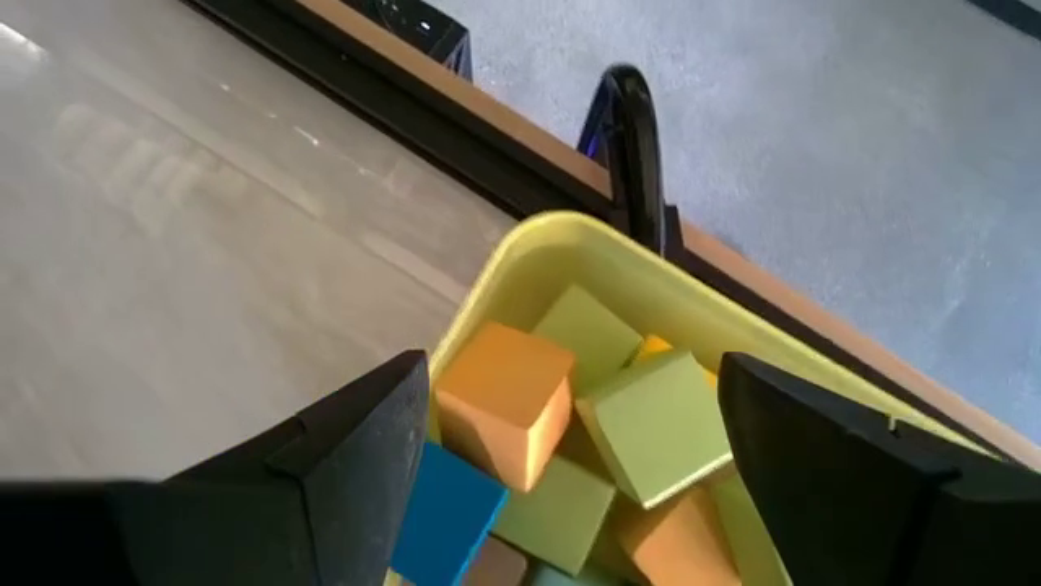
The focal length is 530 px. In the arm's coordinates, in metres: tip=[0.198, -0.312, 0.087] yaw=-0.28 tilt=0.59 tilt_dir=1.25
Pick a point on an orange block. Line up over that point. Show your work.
Orange block: pixel (505, 388)
Spot straight below the gripper: (555, 391)
Error right in the picture ≈ -0.014 m
Error up in the picture ≈ 0.000 m
Picture right, in the arm's axes = (cos(yaw), sin(yaw)) = (cos(-0.28), sin(-0.28)) = (0.961, -0.276)
Picture up, in the arm's axes = (-sin(yaw), cos(yaw)) = (0.276, 0.961)
Move = error right × picture right + error up × picture up = -0.014 × (0.961, -0.276) + 0.000 × (0.276, 0.961) = (-0.013, 0.004) m
Target = tip + move = (0.198, -0.312) + (-0.013, 0.004) = (0.185, -0.308) m
Length of the move = √((-0.013)² + 0.004²) = 0.014 m
Lined up already (within 0.02 m)? 0.014 < 0.02, so yes
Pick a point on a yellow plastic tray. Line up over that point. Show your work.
Yellow plastic tray: pixel (561, 251)
Spot straight below the gripper: (555, 391)
Error right in the picture ≈ 0.003 m
Error up in the picture ≈ 0.039 m
Picture right, in the arm's axes = (cos(yaw), sin(yaw)) = (cos(-0.28), sin(-0.28)) = (0.961, -0.276)
Picture up, in the arm's axes = (-sin(yaw), cos(yaw)) = (0.276, 0.961)
Move = error right × picture right + error up × picture up = 0.003 × (0.961, -0.276) + 0.039 × (0.276, 0.961) = (0.014, 0.037) m
Target = tip + move = (0.198, -0.312) + (0.014, 0.037) = (0.212, -0.275) m
Length of the move = √(0.014² + 0.037²) = 0.040 m
Lined up already (within 0.02 m)? 0.040 ≥ 0.02, so no
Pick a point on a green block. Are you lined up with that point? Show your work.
Green block: pixel (648, 414)
Spot straight below the gripper: (555, 391)
Error right in the picture ≈ 0.023 m
Error up in the picture ≈ -0.006 m
Picture right, in the arm's axes = (cos(yaw), sin(yaw)) = (cos(-0.28), sin(-0.28)) = (0.961, -0.276)
Picture up, in the arm's axes = (-sin(yaw), cos(yaw)) = (0.276, 0.961)
Move = error right × picture right + error up × picture up = 0.023 × (0.961, -0.276) + (-0.006) × (0.276, 0.961) = (0.020, -0.012) m
Target = tip + move = (0.198, -0.312) + (0.020, -0.012) = (0.218, -0.324) m
Length of the move = √(0.020² + (-0.012)²) = 0.023 m
Lined up (within 0.02 m)? 0.023 ≥ 0.02, so no
